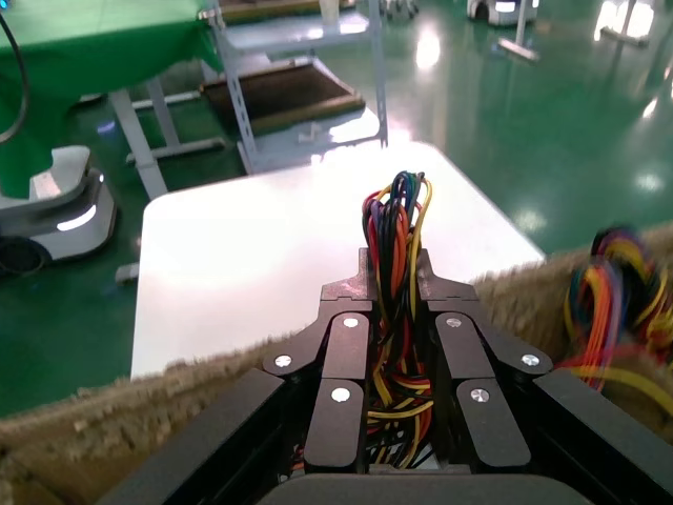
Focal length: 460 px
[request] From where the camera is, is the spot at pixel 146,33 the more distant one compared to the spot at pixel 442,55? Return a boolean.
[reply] false
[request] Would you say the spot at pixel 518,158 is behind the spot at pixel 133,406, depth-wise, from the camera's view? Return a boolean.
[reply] true
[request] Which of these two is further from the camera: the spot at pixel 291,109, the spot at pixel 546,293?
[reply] The spot at pixel 291,109 is deeper.
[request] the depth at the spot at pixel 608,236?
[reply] The spot at pixel 608,236 sits about 23.4 centimeters away.
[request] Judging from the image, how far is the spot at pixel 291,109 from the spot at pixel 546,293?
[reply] Looks like 152.5 centimeters.
